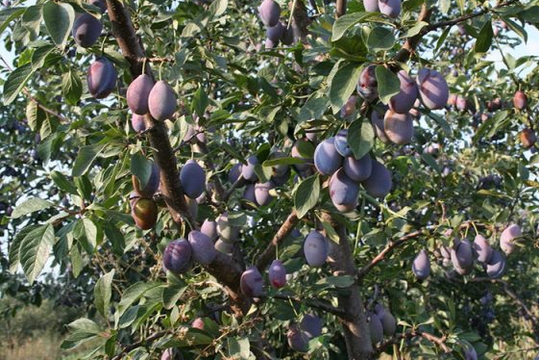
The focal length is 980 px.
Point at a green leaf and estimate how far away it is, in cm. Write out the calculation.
Position in the image: (36, 250)
Opposite edges: (27, 278), (46, 224)
Apparent size = √((46 - 27)² + (278 - 224)²) = 57 px
Real size ≈ 6.2 cm
Depth = focal length · real size / apparent size = 980 · 6.2 / 57 = 106.6 cm
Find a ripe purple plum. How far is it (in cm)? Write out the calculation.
Position in the image: (404, 94)
Opposite edges: (400, 113), (406, 72)
Apparent size = √((406 - 400)² + (113 - 72)²) = 41 px
Real size ≈ 4.3 cm
Depth = focal length · real size / apparent size = 980 · 4.3 / 41 = 102.8 cm
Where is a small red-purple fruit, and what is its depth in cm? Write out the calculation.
Position in the image: (432, 89)
Opposite edges: (425, 68), (440, 108)
Apparent size = √((440 - 425)² + (108 - 68)²) = 43 px
Real size ≈ 4.6 cm
Depth = focal length · real size / apparent size = 980 · 4.6 / 43 = 104.8 cm
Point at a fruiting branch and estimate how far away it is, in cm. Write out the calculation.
Position in the image: (386, 252)
Opposite edges: (358, 274), (419, 230)
Apparent size = √((419 - 358)² + (274 - 230)²) = 75 px
Real size ≈ 11.1 cm
Depth = focal length · real size / apparent size = 980 · 11.1 / 75 = 145.0 cm
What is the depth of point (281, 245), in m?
1.397
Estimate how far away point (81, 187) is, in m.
1.163
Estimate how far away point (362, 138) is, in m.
1.046
